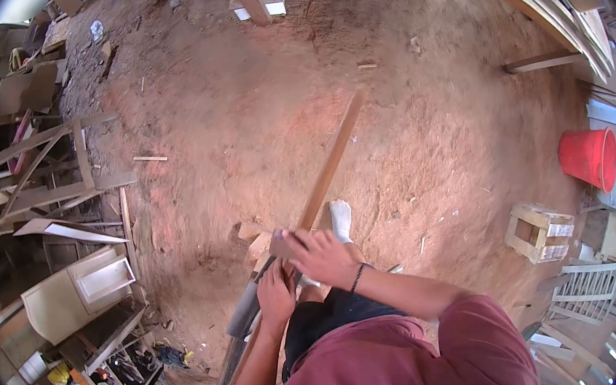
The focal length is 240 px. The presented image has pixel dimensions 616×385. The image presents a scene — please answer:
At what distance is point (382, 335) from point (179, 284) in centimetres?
155.8

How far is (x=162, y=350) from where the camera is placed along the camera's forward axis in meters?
1.490

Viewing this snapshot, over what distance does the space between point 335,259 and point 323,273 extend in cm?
4.1

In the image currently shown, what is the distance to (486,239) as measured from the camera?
1245 mm

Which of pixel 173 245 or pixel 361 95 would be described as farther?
pixel 173 245

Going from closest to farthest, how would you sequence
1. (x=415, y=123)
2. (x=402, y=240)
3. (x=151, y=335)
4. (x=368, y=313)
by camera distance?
(x=368, y=313)
(x=415, y=123)
(x=402, y=240)
(x=151, y=335)

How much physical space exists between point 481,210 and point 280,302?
1.417 m

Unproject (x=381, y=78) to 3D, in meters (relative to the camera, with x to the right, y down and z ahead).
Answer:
(0.408, -0.632, 1.143)

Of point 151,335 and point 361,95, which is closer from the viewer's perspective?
point 361,95

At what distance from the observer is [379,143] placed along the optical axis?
48.19 inches

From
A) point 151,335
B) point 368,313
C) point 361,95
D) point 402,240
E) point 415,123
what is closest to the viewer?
point 361,95

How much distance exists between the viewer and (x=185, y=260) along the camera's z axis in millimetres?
1410

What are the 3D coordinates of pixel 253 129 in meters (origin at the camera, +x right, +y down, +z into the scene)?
(-0.297, -0.344, 1.228)

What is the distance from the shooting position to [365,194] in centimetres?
129.7

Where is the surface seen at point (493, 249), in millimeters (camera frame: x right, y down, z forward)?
(1332, 404, 1248)

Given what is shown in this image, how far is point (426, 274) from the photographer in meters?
1.346

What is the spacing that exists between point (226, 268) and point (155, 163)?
83.9cm

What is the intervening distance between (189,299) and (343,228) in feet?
4.169

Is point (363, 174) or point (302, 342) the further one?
point (363, 174)

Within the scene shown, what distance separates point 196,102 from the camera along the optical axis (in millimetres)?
1206

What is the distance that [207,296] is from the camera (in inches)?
56.99

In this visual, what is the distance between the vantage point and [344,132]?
470 mm

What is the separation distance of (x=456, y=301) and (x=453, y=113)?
3.963ft
